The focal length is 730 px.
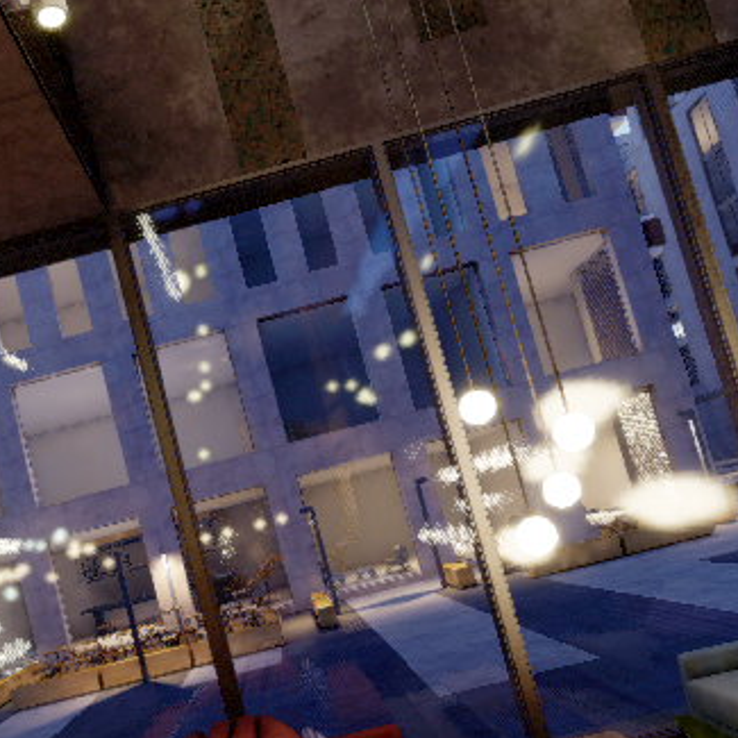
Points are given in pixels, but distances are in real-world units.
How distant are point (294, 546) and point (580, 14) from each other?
17572 millimetres

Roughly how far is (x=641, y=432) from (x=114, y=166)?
2518 centimetres

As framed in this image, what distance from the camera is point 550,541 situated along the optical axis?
3700mm

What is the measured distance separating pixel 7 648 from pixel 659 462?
80.8ft

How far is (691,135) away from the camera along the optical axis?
159 ft

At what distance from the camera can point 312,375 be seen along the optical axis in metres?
30.8

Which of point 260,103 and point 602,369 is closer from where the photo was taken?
point 260,103

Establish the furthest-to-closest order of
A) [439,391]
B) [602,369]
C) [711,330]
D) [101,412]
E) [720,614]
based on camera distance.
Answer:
[101,412]
[602,369]
[720,614]
[711,330]
[439,391]

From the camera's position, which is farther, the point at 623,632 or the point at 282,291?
the point at 282,291

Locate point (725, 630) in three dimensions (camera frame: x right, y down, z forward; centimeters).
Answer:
(415, 317, 913)

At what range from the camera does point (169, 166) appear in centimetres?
548

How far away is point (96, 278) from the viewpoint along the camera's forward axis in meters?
22.5

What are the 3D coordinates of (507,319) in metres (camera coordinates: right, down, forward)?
(3.96, -1.30, 23.72)

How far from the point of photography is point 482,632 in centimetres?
1200

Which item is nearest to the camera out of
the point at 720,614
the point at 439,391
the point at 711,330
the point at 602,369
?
the point at 439,391

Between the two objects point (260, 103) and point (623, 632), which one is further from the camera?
point (623, 632)

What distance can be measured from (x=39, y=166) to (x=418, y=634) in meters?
10.9

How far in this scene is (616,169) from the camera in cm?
2518

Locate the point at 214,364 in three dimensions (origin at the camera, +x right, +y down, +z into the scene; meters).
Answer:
(-5.74, -0.09, 26.34)

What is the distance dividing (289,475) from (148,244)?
854 centimetres

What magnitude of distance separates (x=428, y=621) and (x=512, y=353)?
11.1 metres

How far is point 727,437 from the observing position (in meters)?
49.9

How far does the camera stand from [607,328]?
28.4 m
